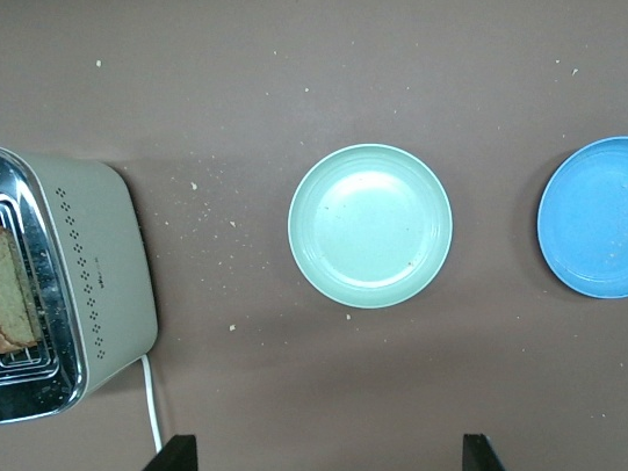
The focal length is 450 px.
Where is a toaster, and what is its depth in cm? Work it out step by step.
Position in the image: (66, 210)
Endpoints: (71, 159), (71, 406)
Span in the image = 406 − 159 = 247 px
True span ≈ 24.4 cm
Depth = focal length × true span ÷ span in the image = 450 × 24.4 ÷ 247 = 44.5 cm
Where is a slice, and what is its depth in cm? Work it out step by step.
Position in the image: (9, 330)
Endpoints: (11, 234), (11, 352)
Span in the image = 352 − 234 = 118 px
True span ≈ 9.9 cm
Depth = focal length × true span ÷ span in the image = 450 × 9.9 ÷ 118 = 37.8 cm
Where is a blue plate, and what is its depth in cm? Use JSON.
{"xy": [618, 205], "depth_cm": 55.6}
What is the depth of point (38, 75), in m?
0.530
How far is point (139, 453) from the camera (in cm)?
60.8
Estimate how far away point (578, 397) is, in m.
0.605
